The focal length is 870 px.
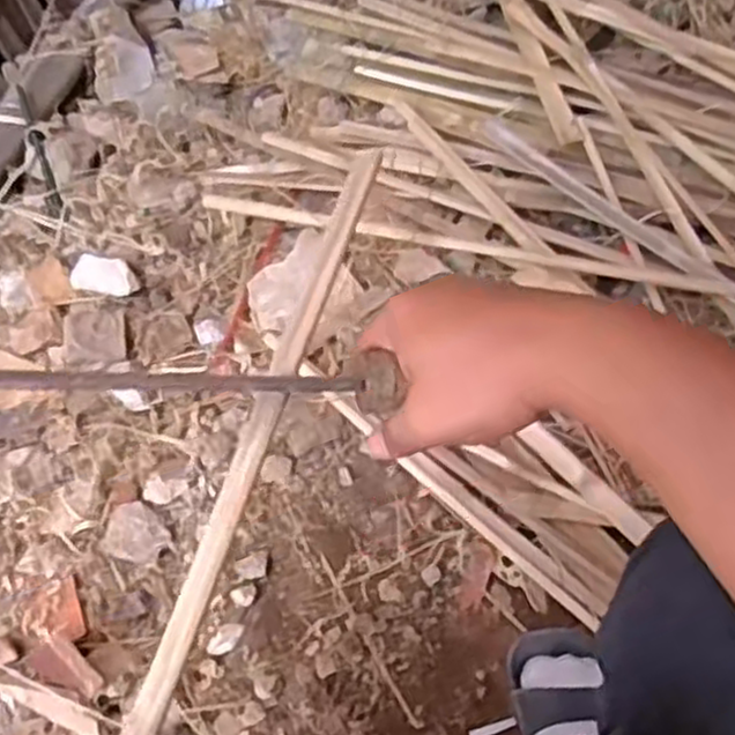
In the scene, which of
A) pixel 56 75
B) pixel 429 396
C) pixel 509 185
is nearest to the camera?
pixel 429 396

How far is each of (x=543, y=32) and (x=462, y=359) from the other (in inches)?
28.04

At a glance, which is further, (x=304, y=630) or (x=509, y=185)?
(x=509, y=185)

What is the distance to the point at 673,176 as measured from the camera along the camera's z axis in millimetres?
878

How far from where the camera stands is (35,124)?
0.967 meters

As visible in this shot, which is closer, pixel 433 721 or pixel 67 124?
pixel 433 721

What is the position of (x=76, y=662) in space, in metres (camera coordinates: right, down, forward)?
(-0.237, 0.243, 0.734)

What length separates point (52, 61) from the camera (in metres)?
1.007

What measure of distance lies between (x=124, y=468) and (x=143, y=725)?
52.0cm

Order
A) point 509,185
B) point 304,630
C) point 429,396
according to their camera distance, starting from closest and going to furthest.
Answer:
point 429,396
point 304,630
point 509,185

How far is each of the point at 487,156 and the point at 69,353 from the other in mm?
466

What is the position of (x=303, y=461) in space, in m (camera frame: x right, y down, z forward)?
(-0.062, 0.093, 0.862)

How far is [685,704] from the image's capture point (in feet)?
1.173

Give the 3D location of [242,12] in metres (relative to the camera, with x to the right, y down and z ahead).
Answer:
(-0.152, -0.439, 1.114)

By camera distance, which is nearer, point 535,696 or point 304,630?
point 535,696

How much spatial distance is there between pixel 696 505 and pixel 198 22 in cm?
98.5

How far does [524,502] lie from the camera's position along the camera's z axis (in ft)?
2.592

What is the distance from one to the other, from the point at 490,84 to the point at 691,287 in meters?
0.327

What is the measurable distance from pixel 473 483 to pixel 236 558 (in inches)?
9.09

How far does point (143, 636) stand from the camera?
31.31 inches

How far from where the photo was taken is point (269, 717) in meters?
0.756

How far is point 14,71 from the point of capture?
3.278 ft

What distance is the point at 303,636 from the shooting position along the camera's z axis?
0.788 metres
